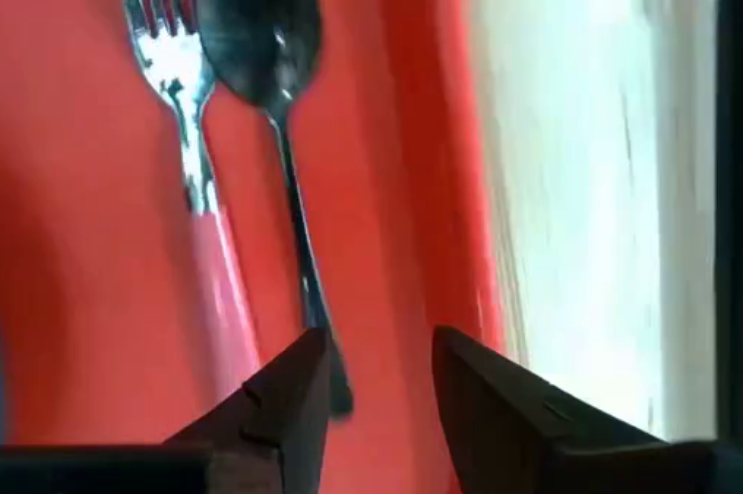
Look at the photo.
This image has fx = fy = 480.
### Does reaching the dark spoon at (281, 133) mean moving the hand left or right?
The answer is left.

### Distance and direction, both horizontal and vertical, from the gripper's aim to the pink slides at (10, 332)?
The camera can't see the pink slides from here.

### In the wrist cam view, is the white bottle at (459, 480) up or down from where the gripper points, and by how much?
I don't see the white bottle anywhere in the frame.

### How far does the TCP still need to travel forward to reach the level of the pink-handled fork?
Roughly 65 mm.

